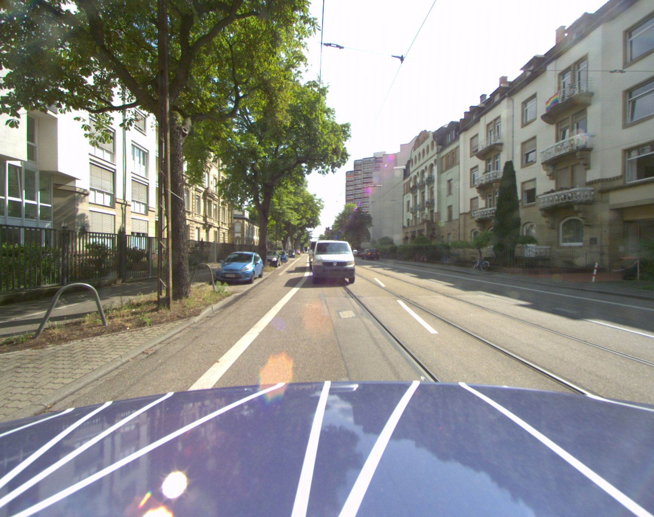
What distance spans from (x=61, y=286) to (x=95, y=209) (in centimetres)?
1121

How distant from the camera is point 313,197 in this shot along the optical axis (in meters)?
34.3

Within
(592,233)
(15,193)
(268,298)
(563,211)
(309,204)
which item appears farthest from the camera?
(309,204)

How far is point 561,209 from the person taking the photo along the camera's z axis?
1785 centimetres

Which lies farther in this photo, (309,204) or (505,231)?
(309,204)

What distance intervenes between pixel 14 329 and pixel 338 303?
7158 mm

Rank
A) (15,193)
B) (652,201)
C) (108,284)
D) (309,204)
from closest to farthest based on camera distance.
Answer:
(108,284), (652,201), (15,193), (309,204)

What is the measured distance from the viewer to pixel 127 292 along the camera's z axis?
30.6 ft

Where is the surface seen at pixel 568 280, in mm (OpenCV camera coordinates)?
(12444, 1152, 13485)

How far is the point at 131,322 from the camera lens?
5.72 meters

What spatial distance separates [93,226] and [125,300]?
489 inches

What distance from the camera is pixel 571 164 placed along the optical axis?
59.0ft

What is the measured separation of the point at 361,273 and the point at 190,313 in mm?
12502

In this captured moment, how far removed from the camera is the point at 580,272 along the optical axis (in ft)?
52.3

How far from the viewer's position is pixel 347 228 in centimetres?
6968

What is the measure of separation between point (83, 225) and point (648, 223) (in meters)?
34.5

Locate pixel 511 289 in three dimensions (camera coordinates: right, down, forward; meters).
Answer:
(7.97, 1.33, 11.33)

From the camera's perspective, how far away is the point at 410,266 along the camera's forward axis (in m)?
25.8

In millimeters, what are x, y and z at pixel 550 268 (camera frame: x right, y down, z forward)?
(15069, 664, 17621)

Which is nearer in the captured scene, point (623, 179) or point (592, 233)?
point (623, 179)

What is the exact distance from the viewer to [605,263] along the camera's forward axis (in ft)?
52.7

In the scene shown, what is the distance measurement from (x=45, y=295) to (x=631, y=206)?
26613 mm

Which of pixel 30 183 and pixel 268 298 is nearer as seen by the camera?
pixel 268 298
